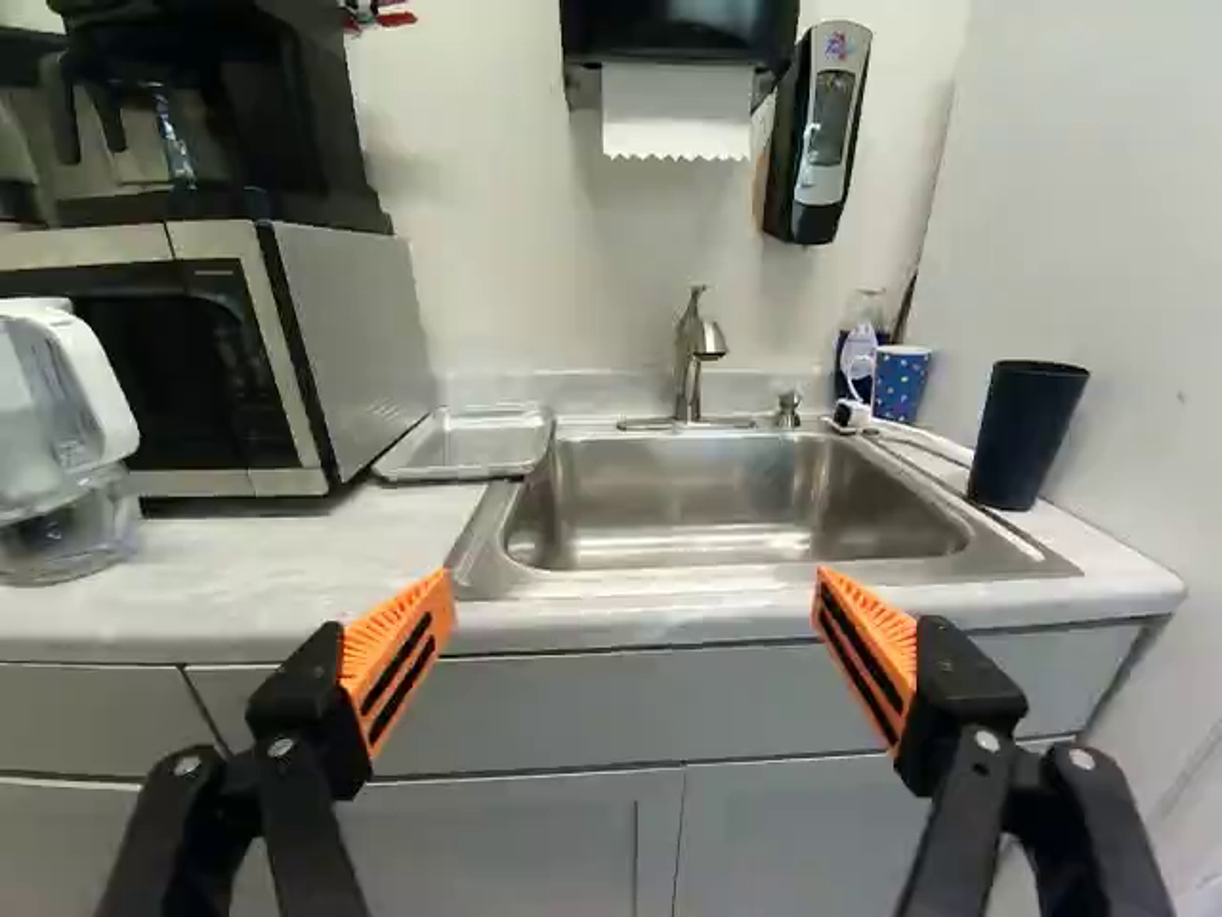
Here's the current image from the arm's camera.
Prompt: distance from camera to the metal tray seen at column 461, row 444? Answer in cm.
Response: 74.1 centimeters

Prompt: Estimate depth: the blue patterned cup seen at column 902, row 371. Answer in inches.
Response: 30.4 inches

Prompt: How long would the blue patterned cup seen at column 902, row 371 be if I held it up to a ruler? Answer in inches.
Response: 5.0 inches

